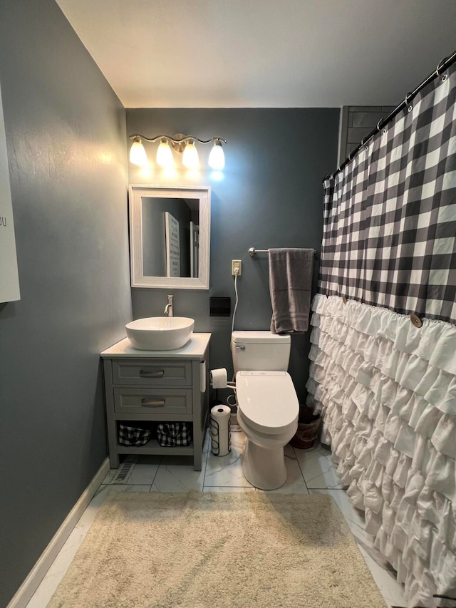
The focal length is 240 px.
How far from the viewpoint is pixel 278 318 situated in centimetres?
178

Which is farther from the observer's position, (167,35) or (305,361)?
(305,361)

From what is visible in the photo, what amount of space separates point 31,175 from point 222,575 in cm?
173

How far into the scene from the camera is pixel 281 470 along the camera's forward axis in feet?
4.56

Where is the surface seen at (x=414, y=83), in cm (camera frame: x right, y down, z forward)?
(114, -135, 147)

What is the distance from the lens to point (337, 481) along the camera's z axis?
1413mm

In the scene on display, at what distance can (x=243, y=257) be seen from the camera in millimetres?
1830

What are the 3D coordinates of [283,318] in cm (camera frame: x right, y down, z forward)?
(41, 11, 178)

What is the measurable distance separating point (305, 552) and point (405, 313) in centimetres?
111

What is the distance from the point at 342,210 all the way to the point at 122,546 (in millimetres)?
2053

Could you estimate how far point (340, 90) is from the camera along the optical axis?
1545mm

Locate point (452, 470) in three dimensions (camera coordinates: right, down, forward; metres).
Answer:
(0.67, 0.49, 0.71)

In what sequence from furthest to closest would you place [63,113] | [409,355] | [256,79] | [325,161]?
1. [325,161]
2. [256,79]
3. [63,113]
4. [409,355]

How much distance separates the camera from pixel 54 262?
1.03 metres

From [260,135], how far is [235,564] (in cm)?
242

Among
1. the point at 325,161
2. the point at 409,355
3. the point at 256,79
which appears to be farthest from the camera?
the point at 325,161

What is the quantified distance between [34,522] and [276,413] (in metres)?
1.10

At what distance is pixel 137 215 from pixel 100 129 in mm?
534

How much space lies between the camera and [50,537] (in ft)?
3.28

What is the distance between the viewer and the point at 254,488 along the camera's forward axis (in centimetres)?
136

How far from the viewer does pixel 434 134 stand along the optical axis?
804 mm

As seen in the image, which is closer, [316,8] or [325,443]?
[316,8]

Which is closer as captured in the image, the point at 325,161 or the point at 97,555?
the point at 97,555
